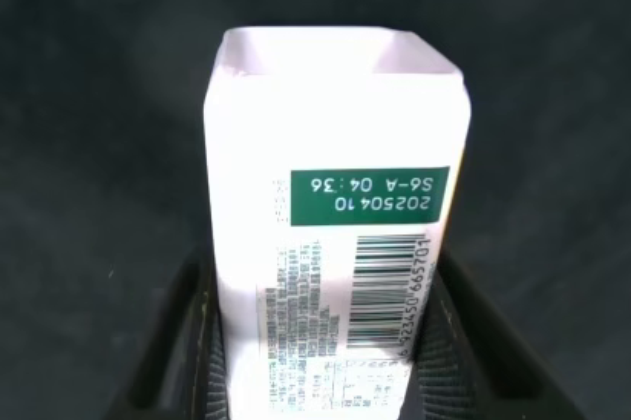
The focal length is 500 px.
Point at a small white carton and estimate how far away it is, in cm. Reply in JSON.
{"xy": [334, 223], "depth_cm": 8.7}
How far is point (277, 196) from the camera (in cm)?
8.4
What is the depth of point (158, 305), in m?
0.146
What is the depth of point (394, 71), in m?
0.078
